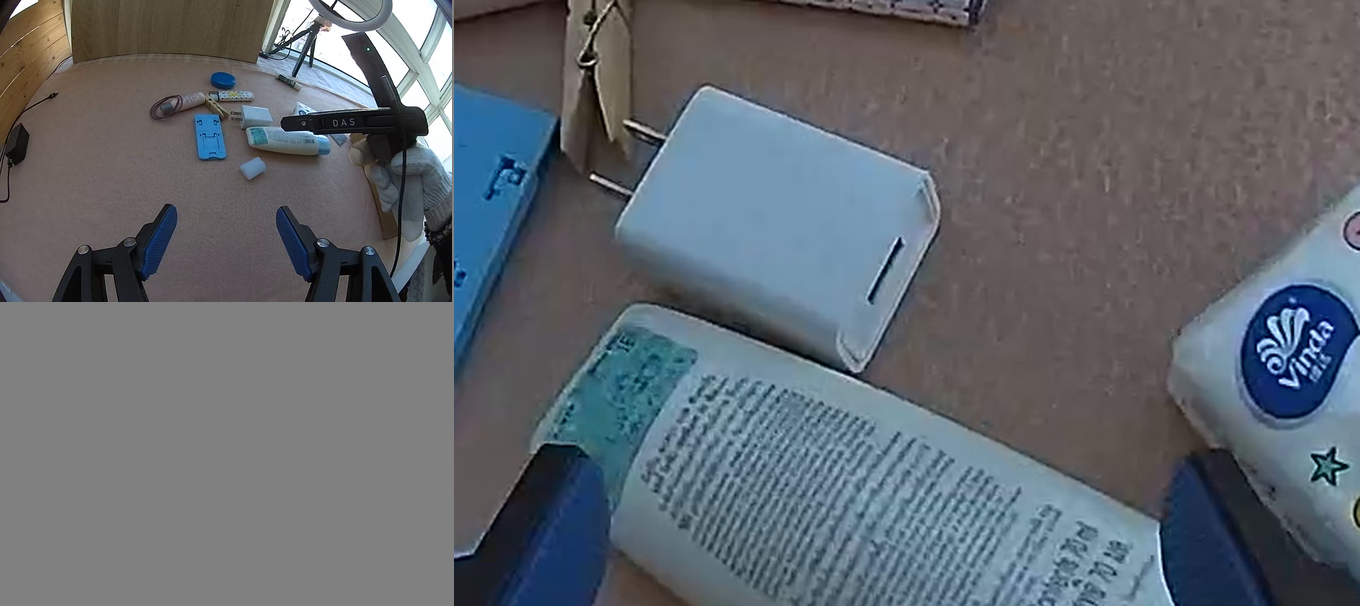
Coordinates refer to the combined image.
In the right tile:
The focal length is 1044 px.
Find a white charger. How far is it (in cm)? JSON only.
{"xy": [775, 221], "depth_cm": 17.6}
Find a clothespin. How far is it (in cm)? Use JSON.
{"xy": [597, 61], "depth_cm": 21.3}
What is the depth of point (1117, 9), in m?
0.208
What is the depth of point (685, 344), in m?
0.172
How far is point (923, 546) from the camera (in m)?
0.143
